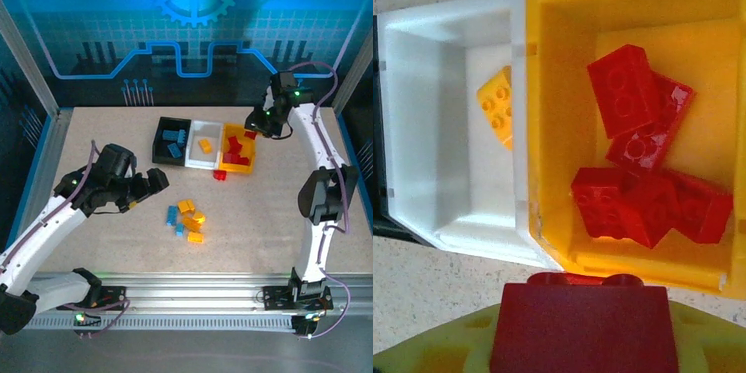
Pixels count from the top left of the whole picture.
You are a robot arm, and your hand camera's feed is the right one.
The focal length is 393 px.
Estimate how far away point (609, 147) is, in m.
0.281
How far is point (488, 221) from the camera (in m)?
0.337
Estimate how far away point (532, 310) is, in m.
0.072
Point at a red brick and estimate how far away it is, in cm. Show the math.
Pixel: (583, 340)
Opposite edges: (494, 343), (675, 343)
Size in the image = 675 − 494 = 181 px
Real size ≈ 3.2 cm
Depth = focal length × real size ÷ size in the image = 393 × 3.2 ÷ 181 = 6.9 cm
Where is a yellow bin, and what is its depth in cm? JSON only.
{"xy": [743, 135], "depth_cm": 17.7}
